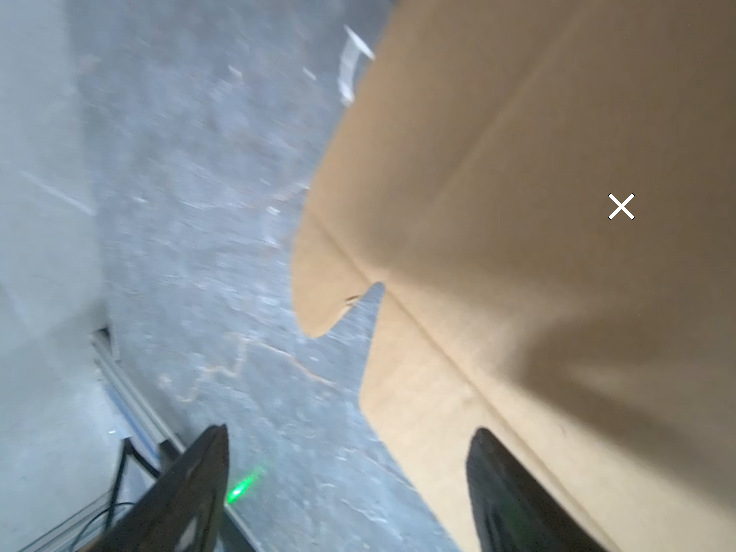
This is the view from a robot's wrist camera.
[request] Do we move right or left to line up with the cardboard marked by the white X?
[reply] To center on the cardboard marked by the white X, the arm must translate right.
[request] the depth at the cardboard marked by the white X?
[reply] The camera is separated from the cardboard marked by the white X by 8.8 cm.
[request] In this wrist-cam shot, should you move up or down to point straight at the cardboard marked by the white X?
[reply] Pointing the TCP at the cardboard marked by the white X means moving it in the image up.
